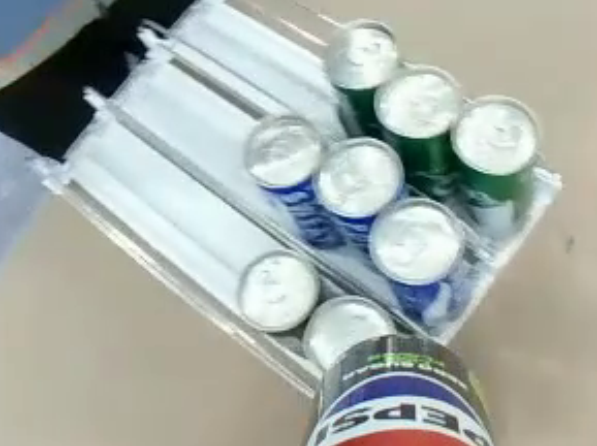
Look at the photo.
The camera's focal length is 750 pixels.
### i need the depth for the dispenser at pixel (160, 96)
I'd say 66.6 centimeters.

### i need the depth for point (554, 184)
I'd say 54.6 centimeters.

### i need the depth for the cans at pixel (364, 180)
I'd say 43.9 centimeters.

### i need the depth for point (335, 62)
I'd say 47.2 centimeters.

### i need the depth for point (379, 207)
I'd say 43.1 centimeters.

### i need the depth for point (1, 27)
I'd say 41.5 centimeters.

